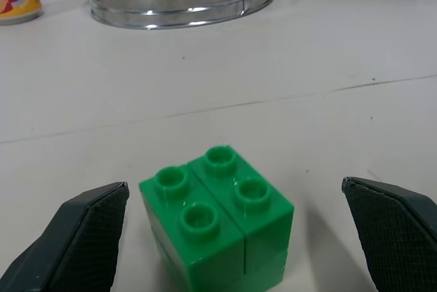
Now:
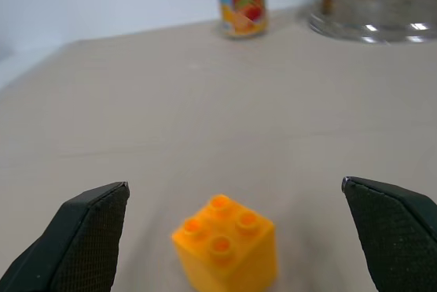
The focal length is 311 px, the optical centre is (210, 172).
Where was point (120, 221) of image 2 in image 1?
on the gripper
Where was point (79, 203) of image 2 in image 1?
on the gripper
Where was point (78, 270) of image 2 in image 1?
on the gripper
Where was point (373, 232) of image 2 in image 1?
on the gripper
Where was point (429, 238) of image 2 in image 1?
on the gripper
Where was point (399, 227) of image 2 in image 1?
on the gripper
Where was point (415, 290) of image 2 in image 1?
on the gripper
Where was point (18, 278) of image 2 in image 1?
on the gripper
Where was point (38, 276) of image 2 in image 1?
on the gripper
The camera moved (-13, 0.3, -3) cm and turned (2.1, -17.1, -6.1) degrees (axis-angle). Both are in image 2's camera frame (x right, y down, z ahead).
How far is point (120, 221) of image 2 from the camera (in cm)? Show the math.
In image 1: it moves with the camera, so can't triangulate
Depth by eye ≈ 9.4 cm
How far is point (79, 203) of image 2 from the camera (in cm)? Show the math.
In image 1: it moves with the camera, so can't triangulate
Depth by eye ≈ 7.5 cm
